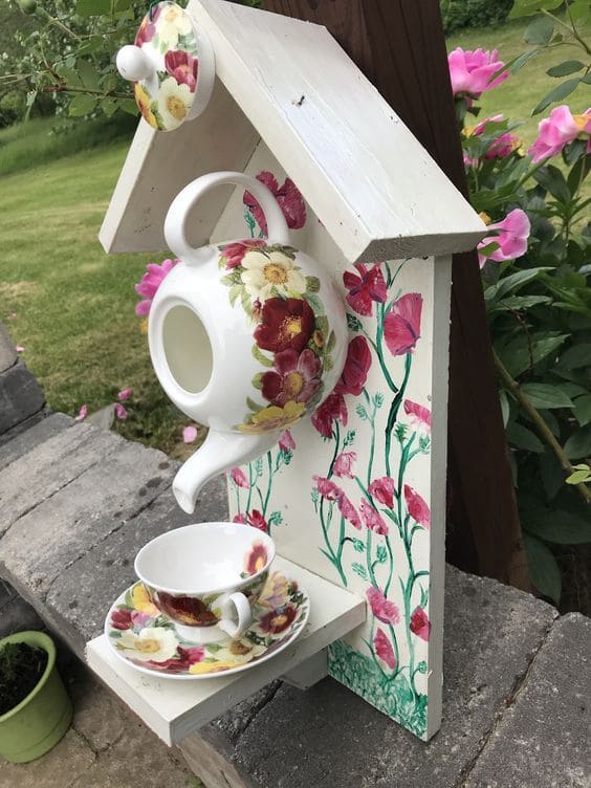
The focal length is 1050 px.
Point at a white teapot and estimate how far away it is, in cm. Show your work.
Pixel: (242, 335)
Opposite edges: (189, 511), (245, 175)
Span in the image = √((245 − 189)² + (511 − 175)²) = 341 px
Real span ≈ 22.1 cm
Distance = focal length × real span ÷ span in the image = 1050 × 22.1 ÷ 341 = 68.0 cm
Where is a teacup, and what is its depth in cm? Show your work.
Pixel: (206, 577)
Opposite edges: (146, 589), (270, 564)
Span in the image = √((270 − 146)² + (589 − 564)²) = 126 px
Real span ≈ 9.1 cm
Distance = focal length × real span ÷ span in the image = 1050 × 9.1 ÷ 126 = 75.8 cm
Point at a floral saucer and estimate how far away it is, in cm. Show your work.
Pixel: (208, 659)
Opposite edges: (109, 644), (306, 619)
Span in the image = √((306 − 109)² + (644 − 619)²) = 199 px
Real span ≈ 13.7 cm
Distance = focal length × real span ÷ span in the image = 1050 × 13.7 ÷ 199 = 72.3 cm
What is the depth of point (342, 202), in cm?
59.1
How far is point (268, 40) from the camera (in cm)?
65.1
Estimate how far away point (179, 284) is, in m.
0.684
